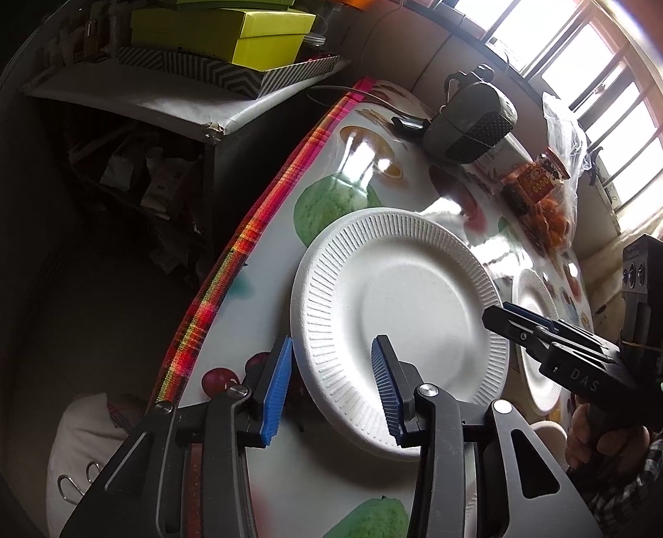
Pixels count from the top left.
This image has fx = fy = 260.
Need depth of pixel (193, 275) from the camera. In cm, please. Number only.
65.5
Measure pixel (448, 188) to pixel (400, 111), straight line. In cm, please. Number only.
15.7
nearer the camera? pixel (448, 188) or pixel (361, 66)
pixel (448, 188)
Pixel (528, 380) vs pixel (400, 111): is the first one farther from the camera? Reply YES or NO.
NO
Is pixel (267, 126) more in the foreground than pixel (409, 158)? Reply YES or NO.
NO
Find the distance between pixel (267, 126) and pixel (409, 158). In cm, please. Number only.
20.6
